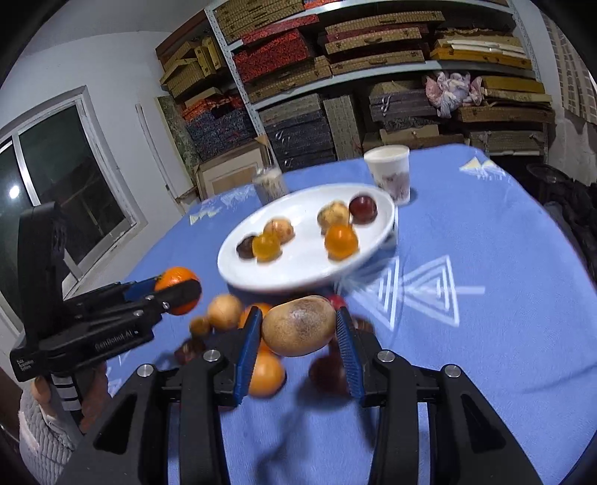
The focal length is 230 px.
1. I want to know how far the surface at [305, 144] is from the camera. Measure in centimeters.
131.6 cm
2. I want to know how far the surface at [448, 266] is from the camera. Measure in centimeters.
20.9 cm
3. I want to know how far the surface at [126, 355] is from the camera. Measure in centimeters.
26.4 cm
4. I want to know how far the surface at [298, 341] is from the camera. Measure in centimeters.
10.8 cm
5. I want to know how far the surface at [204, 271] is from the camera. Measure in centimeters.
38.2 cm
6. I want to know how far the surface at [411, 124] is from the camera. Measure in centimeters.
101.4 cm
